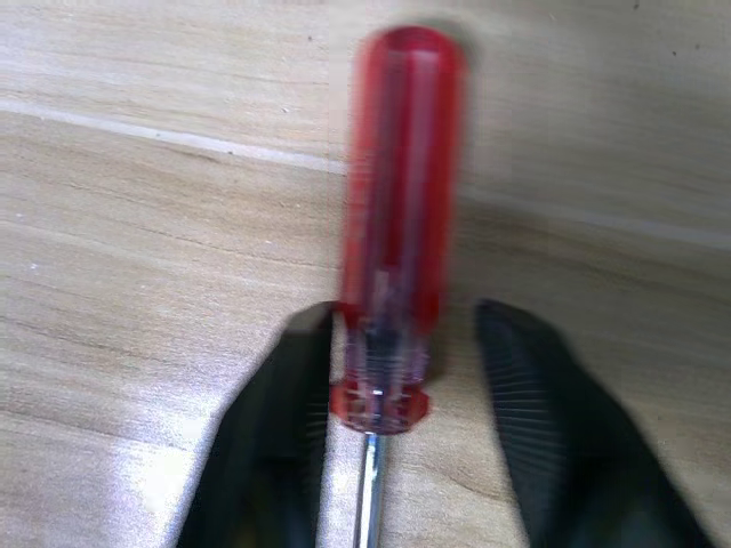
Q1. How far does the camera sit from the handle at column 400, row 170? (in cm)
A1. Around 10.2 cm.

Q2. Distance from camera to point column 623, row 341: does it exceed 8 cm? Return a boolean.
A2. True

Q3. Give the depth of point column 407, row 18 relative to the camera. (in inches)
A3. It's 4.2 in away.

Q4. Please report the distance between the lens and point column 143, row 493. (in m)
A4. Close to 0.118 m.

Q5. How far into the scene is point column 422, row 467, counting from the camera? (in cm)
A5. Roughly 11.2 cm.

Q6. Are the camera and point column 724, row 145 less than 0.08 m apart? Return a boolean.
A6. False

